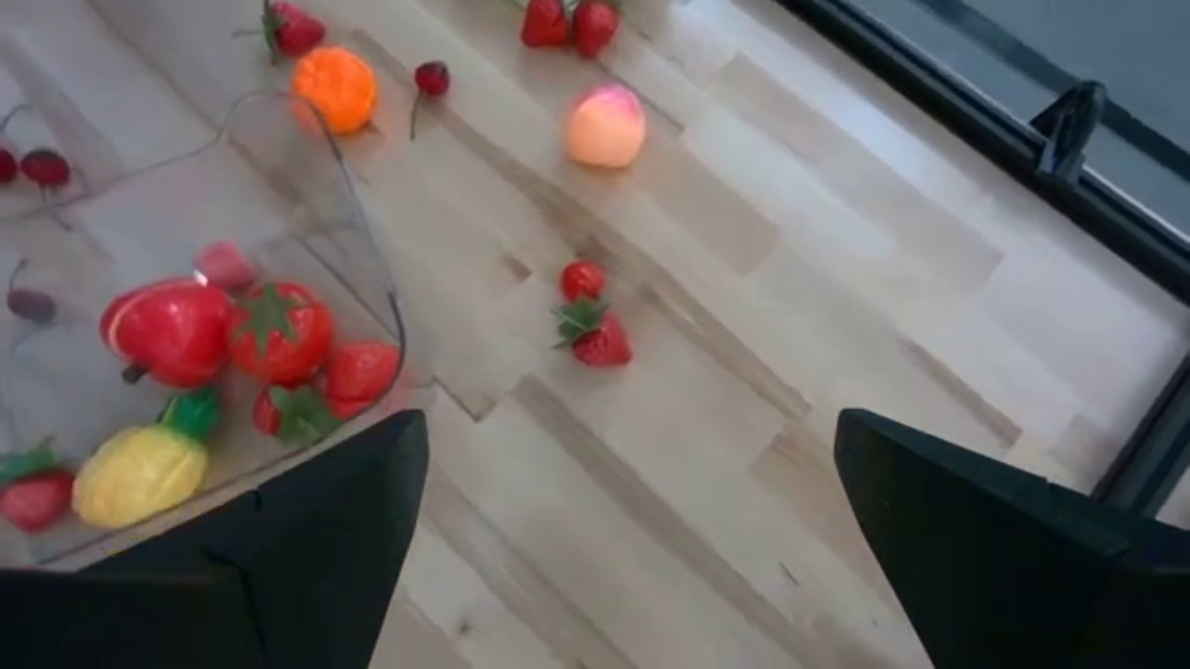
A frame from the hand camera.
Q1. Exceeds 30 mm in width: the orange seen at (331,80)? (Y/N)
A1. Y

Q2. Tell me how wide the strawberry seen at (592,333) is. Report lengths in millimetres.
A2. 38 mm

Q3. width of the tomato seen at (279,324)? Report lengths in millimetres.
A3. 53 mm

Q4. Find the distance between the orange seen at (331,80) and the strawberry seen at (592,333). Report lengths in millimetres.
A4. 227 mm

